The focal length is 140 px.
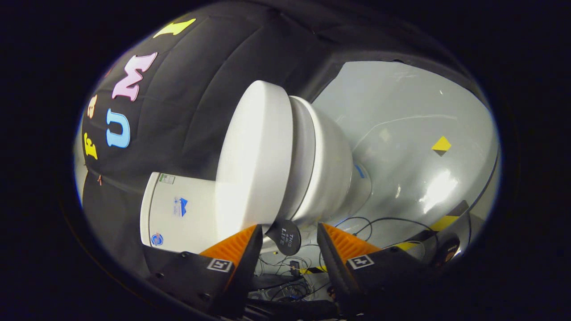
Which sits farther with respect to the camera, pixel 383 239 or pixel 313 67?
pixel 313 67

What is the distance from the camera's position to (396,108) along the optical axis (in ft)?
1.318

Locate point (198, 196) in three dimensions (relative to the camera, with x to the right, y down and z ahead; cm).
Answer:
(-34.1, 14.4, 44.6)

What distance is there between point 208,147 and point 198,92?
0.436 m

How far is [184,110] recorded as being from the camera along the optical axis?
606mm

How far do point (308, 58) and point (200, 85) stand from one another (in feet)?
2.309

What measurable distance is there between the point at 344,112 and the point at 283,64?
0.519 metres

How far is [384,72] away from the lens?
1.425 ft

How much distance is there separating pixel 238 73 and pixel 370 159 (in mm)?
824

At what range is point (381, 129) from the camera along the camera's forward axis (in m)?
0.447

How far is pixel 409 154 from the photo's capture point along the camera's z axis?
34.1 cm

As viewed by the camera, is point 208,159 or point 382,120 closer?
point 382,120

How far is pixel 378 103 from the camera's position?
47.5 centimetres

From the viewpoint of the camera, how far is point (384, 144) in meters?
0.426

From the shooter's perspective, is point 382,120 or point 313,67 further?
point 313,67

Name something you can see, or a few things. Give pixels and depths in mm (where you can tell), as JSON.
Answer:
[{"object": "small dark round tag", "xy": [285, 236]}, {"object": "seat", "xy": [302, 156]}, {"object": "glossy grey floor", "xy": [414, 116]}, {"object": "white toilet", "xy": [330, 174]}, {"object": "tank", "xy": [178, 211], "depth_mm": 353}]

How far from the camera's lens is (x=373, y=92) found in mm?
497

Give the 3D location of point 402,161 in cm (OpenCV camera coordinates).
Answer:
(36.7, -0.7, 36.1)
